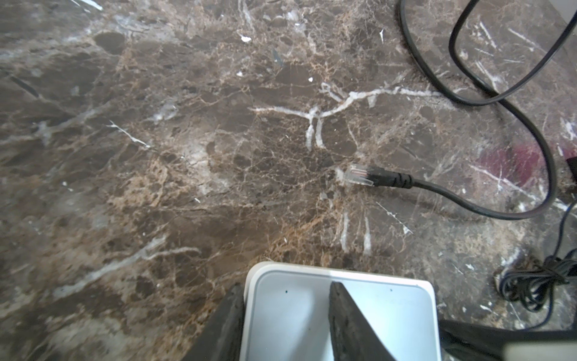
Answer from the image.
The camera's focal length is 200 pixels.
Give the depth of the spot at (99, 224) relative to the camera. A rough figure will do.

10 cm.

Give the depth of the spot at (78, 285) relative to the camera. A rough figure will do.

9 cm.

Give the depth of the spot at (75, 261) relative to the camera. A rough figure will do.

9 cm.

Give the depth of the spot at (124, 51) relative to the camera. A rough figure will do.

13 cm.

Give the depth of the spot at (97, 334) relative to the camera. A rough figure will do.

9 cm.

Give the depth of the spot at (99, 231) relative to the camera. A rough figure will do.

10 cm.

